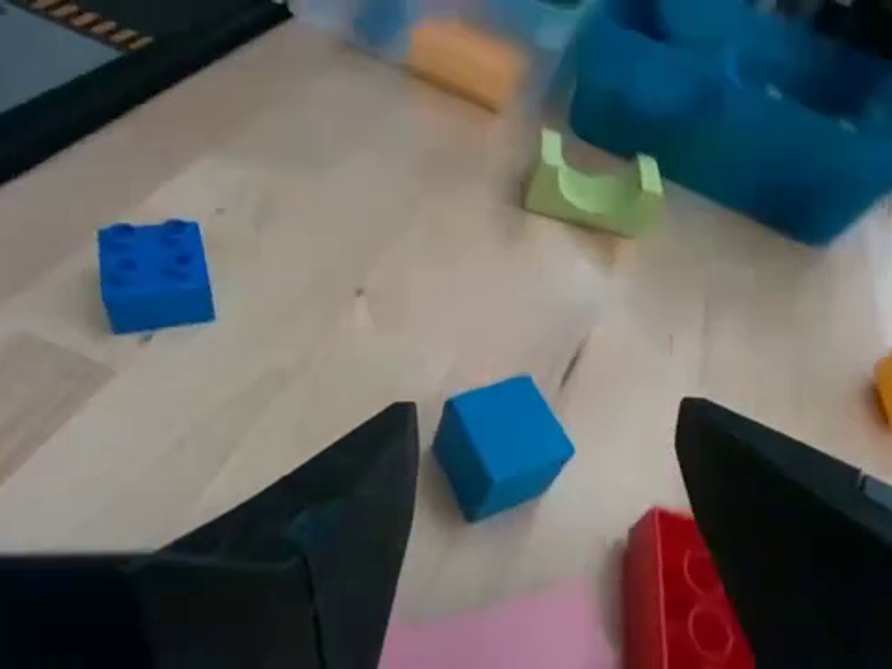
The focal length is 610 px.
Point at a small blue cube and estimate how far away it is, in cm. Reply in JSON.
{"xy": [502, 446], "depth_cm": 17.4}
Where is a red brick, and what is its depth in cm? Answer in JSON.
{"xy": [682, 586], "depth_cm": 16.9}
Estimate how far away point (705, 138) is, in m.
0.32
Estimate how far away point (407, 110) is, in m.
0.33
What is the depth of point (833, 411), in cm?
25.7
